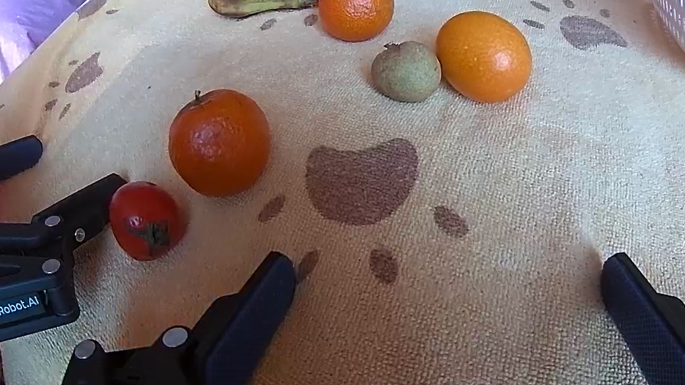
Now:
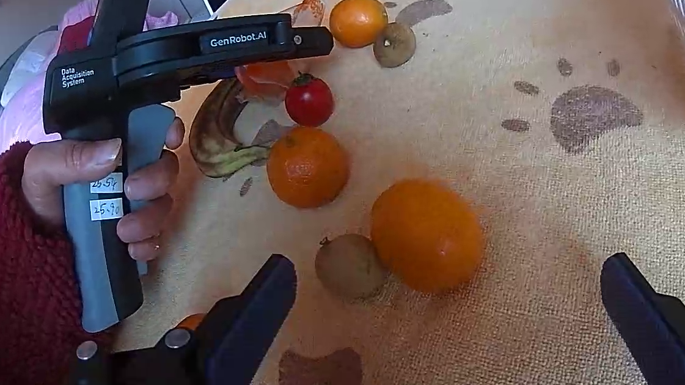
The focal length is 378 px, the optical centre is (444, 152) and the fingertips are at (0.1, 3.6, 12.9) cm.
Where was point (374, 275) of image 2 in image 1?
[432, 79]
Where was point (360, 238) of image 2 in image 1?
[424, 47]
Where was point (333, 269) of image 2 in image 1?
[394, 67]
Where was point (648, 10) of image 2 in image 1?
out of view
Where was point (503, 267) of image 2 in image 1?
[537, 97]
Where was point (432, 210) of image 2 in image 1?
[496, 31]
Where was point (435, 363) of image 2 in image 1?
[492, 153]
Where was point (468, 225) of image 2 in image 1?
[522, 52]
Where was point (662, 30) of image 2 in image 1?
[641, 5]
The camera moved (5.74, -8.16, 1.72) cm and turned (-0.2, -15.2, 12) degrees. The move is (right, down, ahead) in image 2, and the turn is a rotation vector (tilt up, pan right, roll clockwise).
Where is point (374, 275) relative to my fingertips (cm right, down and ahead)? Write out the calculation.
Match in image 1: (432, 79)
Lens distortion: small
Without the rotation = (432, 79) rotated by (0.2, 15.2, -12) degrees = (518, 70)
Parallax in y = 70 - 275 = -205 px
Pixels from centre = 70 - 152 = -82 px
Depth = (focal length * move down - pixels from centre * move ahead) / parallax = (378 * (-8.16) - (-82) * 1.72) / (-205) = (-3084.48 - (-141.04)) / (-205) = -2943.44 / (-205) = 14.4 cm
Right of the camera ~ -2.8 cm
Down from the camera ~ 4.9 cm
Offset = (right, down, depth) - fingertips = (-2.8, 4.9, 14.4) - (0.1, 3.6, 12.9) = (-2.9, 1.3, 1.5) cm
Is that point where the fingertips would close? maybe
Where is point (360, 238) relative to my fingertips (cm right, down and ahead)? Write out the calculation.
Match in image 1: (424, 47)
Lens distortion: small
Without the rotation = (424, 47) rotated by (0.2, 15.2, -12) degrees = (503, 40)
Parallax in y = 40 - 238 = -198 px
Pixels from centre = 40 - 152 = -112 px
Depth = (focal length * move down - pixels from centre * move ahead) / parallax = (378 * (-8.16) - (-112) * 1.72) / (-198) = (-3084.48 - (-192.64)) / (-198) = -2891.84 / (-198) = 14.6 cm
Right of the camera ~ -3.4 cm
Down from the camera ~ 3.4 cm
Offset = (right, down, depth) - fingertips = (-3.4, 3.4, 14.6) - (0.1, 3.6, 12.9) = (-3.5, -0.2, 1.7) cm
Is that point where the fingertips would close? no
